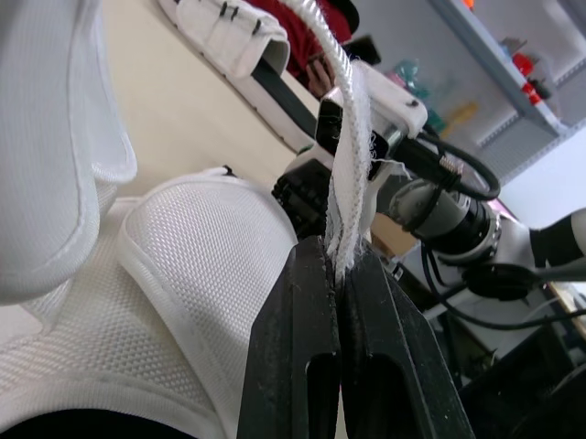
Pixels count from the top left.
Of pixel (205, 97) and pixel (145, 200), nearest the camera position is pixel (145, 200).
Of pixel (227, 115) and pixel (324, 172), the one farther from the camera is pixel (227, 115).
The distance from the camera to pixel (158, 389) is 0.084 m.
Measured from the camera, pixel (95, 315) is 0.094 m away.
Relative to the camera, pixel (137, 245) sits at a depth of 0.103 m.
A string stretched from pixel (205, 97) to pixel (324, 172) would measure 0.191 m.
